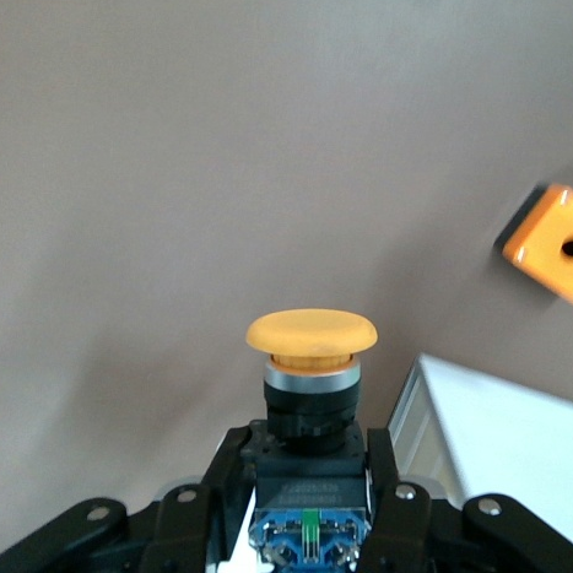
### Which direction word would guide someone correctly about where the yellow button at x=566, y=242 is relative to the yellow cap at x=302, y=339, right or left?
right

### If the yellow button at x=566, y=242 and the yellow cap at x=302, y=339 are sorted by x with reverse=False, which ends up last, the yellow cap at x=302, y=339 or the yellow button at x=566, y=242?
the yellow button

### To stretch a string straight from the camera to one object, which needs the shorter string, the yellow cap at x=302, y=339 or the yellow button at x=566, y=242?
the yellow cap

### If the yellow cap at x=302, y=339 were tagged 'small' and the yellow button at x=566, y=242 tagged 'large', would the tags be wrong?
no

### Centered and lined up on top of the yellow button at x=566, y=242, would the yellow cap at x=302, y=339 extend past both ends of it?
no

